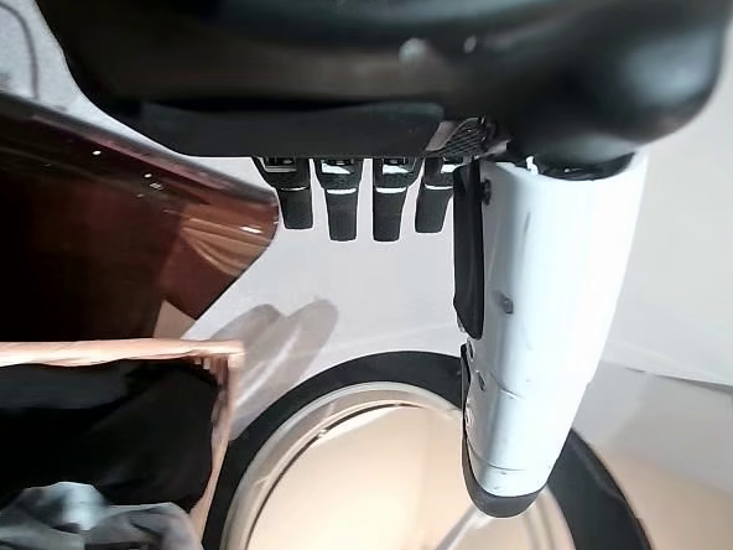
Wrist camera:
Prompt: Checking: how far is the point at x=692, y=291 from my camera right now?
1. 2124 mm 2. 1088 mm
Response: 2

Prompt: Need depth of the point at x=422, y=286 from the camera.
1. 742 mm 2. 1467 mm 3. 1043 mm 4. 2062 mm
Response: 3

Prompt: Let me know how far beyond the point at x=55, y=185 the point at x=238, y=200 sits along the viewing direction.
1. 112 mm 2. 59 mm
Response: 2

Prompt: How far is the point at x=133, y=191 from me, looking through this camera?
1. 146 mm 2. 256 mm
Response: 2

